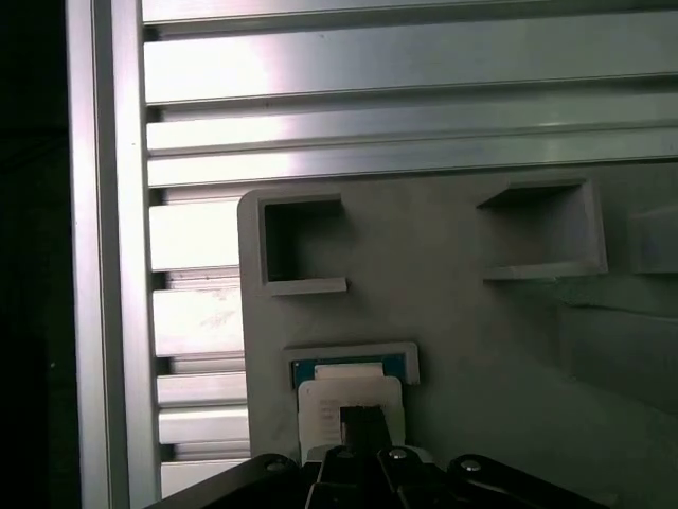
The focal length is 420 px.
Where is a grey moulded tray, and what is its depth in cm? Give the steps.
Pixel: (540, 225)
Opposite edges: (481, 234), (601, 224)
Size in the image = √((601 − 481)² + (234 − 224)²) = 120 px
Physical size ≈ 5.0 cm
Depth = focal length × physical size / size in the image = 420 × 5.0 / 120 = 17.5 cm
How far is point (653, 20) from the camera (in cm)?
19.9
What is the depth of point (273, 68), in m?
0.201
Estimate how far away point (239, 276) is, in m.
0.193
